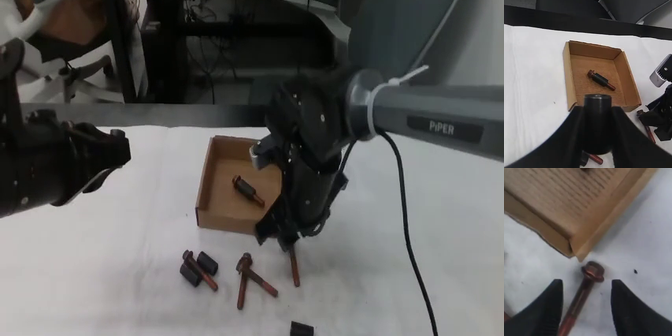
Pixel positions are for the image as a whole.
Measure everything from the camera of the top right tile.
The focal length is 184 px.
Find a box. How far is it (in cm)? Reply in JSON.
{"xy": [568, 78], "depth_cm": 37.5}
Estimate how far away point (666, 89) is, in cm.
35.8
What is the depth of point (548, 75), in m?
0.39
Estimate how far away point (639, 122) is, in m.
0.42
